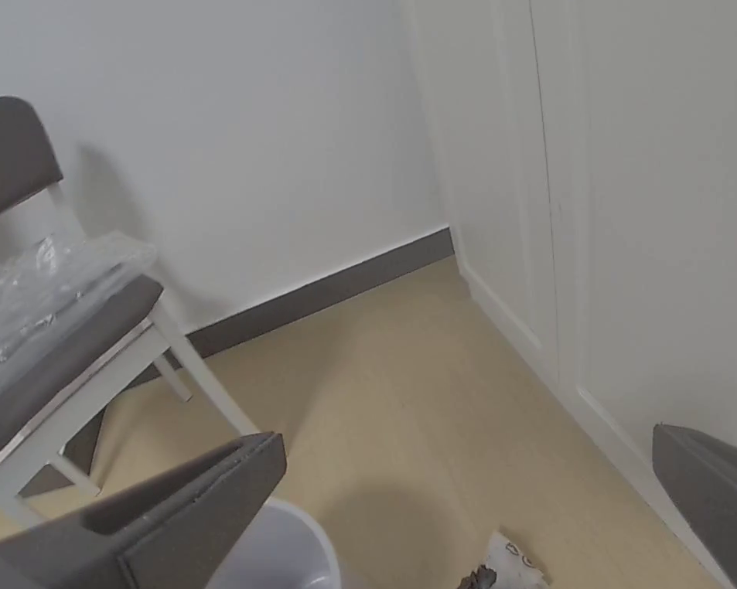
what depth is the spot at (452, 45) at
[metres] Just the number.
0.474
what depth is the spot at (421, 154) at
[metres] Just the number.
0.962
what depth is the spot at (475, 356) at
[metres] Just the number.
0.841
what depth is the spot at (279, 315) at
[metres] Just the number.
1.115
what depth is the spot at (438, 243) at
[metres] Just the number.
1.117
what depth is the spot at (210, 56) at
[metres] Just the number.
0.741
